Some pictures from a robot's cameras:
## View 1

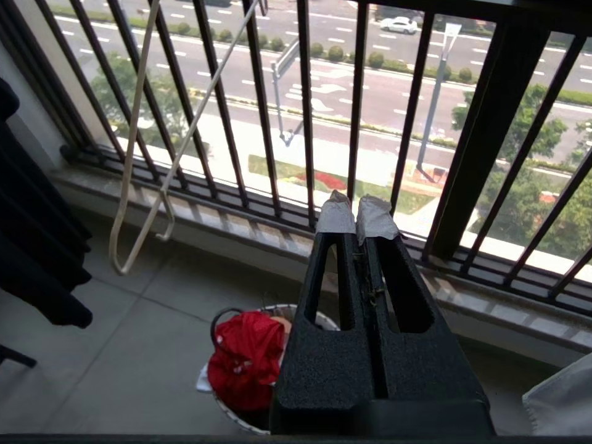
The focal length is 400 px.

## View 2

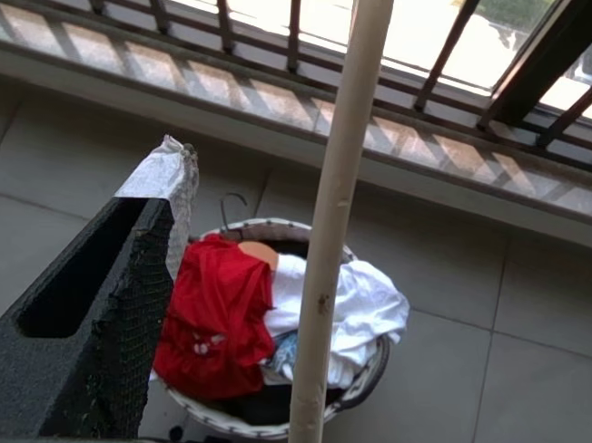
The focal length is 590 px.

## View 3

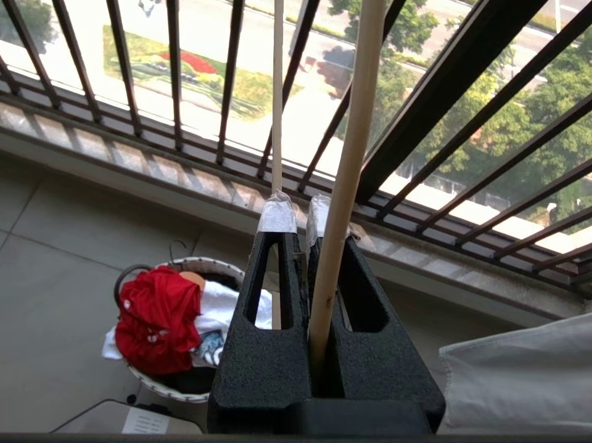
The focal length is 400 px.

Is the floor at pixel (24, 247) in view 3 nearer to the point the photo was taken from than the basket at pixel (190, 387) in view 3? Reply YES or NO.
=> NO
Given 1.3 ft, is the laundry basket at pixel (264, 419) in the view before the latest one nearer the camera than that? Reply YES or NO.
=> NO
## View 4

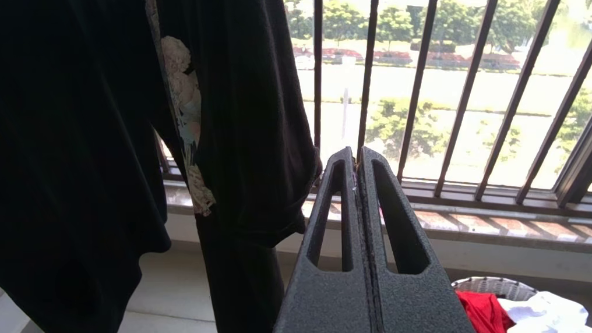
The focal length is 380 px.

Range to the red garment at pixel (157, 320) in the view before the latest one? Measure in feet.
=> 2.8 ft
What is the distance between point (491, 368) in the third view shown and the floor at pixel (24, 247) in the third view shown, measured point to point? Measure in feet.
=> 4.4 ft
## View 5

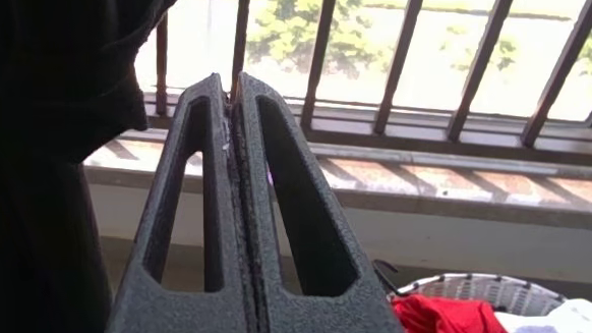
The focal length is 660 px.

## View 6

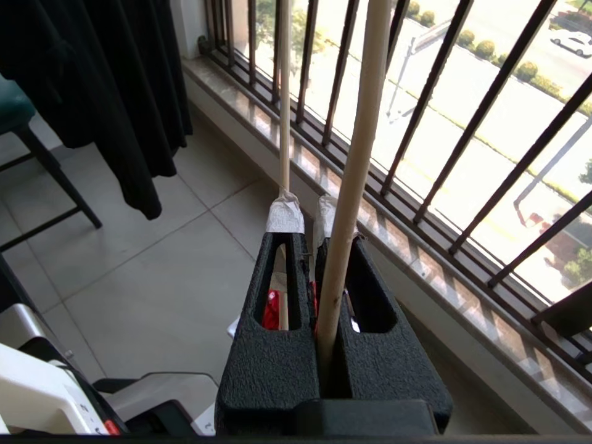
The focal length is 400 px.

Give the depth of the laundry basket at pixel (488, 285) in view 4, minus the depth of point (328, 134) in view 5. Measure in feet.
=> -0.8 ft
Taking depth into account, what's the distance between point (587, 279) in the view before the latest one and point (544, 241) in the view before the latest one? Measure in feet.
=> 0.5 ft
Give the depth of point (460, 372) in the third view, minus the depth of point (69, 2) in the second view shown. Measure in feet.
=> -0.6 ft
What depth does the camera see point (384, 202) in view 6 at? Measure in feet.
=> 3.8 ft
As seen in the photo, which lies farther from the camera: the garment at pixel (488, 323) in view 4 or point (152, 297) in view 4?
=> Point (152, 297) in view 4
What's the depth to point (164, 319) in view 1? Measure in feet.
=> 5.0 ft
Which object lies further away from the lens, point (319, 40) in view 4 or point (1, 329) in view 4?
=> Point (1, 329) in view 4
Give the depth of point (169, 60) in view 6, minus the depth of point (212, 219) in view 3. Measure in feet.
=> -1.5 ft
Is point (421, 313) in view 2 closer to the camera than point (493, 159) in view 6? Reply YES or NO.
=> NO
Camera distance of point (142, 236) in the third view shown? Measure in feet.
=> 4.4 ft
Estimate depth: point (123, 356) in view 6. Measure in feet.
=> 3.9 ft
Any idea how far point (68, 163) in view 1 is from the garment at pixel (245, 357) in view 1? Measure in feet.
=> 3.9 ft
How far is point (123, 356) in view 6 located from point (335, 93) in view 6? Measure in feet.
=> 3.3 ft
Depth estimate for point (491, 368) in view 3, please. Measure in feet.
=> 2.8 ft
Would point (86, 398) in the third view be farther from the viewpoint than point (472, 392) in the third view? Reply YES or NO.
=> YES
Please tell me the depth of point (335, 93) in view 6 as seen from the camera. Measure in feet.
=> 3.7 ft
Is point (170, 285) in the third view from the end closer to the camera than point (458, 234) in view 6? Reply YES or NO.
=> NO
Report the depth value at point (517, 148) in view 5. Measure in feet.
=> 3.9 ft
